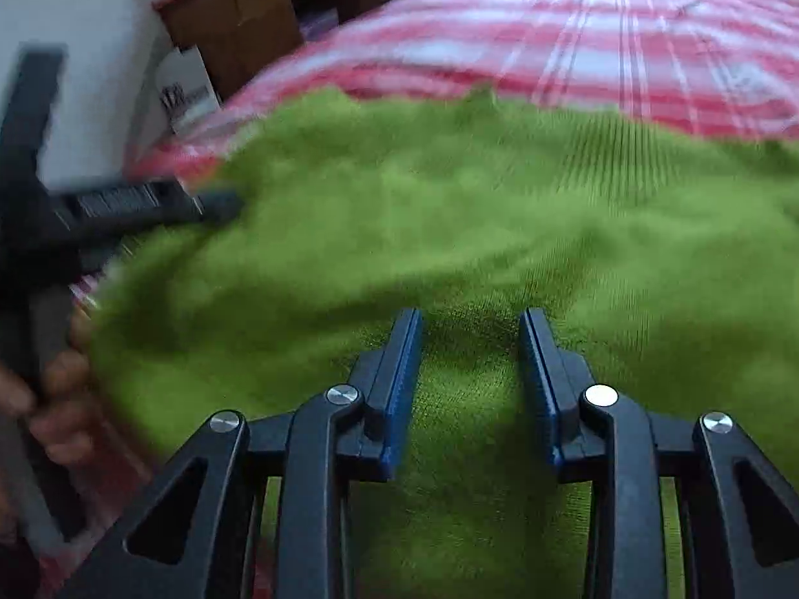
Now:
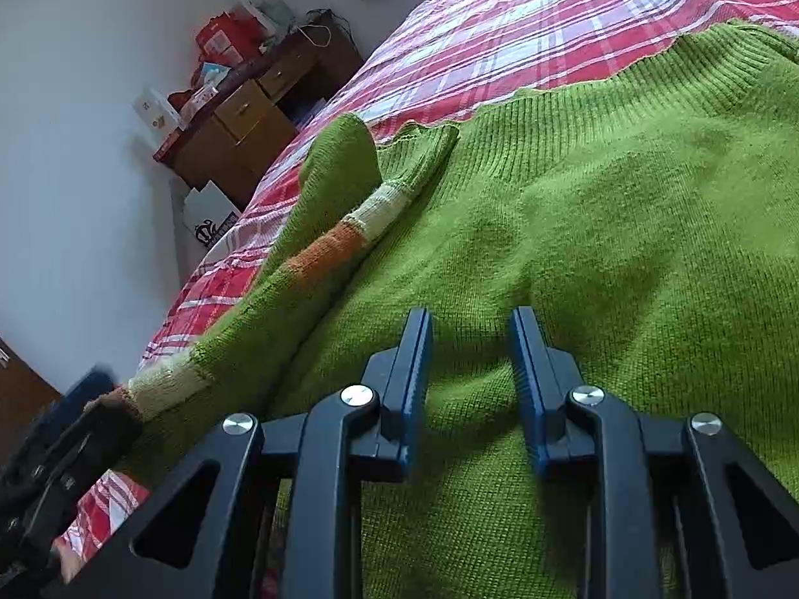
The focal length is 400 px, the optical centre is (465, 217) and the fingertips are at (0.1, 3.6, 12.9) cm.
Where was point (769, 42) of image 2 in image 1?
out of view
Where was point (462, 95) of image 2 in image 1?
[539, 79]
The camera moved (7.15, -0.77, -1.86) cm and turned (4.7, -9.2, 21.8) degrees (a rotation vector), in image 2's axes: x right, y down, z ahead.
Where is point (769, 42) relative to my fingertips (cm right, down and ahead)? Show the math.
Match in image 1: out of view, so can't triangulate
Depth by eye ≈ 13.8 cm
Right of the camera ≈ 14.9 cm
Down from the camera ≈ -8.6 cm
From the fingertips = (right, down, depth) - fingertips = (14.9, -8.6, 13.8) - (0.1, 3.6, 12.9) = (14.8, -12.2, 0.9) cm
Is that point where the fingertips would close? no
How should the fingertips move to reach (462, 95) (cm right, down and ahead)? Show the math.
Match in image 1: (539, 79)
Lens distortion: small
With the camera's turn undone = (539, 79) rotated by (-4.7, 9.2, -21.8) degrees = (552, 81)
Parallax in x = 552 - 462 = 90 px
Pixels from centre = 552 - 465 = 87 px
Depth = (focal length · move right - pixels from centre · move ahead) / parallax = (400 · 7.15 - 87 · (-1.86)) / 90 = (2860 - (-161.82)) / 90 = 3021.82 / 90 = 33.6 cm
Right of the camera ≈ -0.2 cm
Down from the camera ≈ -10.6 cm
From the fingertips = (right, down, depth) - fingertips = (-0.2, -10.6, 33.6) - (0.1, 3.6, 12.9) = (-0.3, -14.2, 20.7) cm
Is that point where the fingertips would close? no
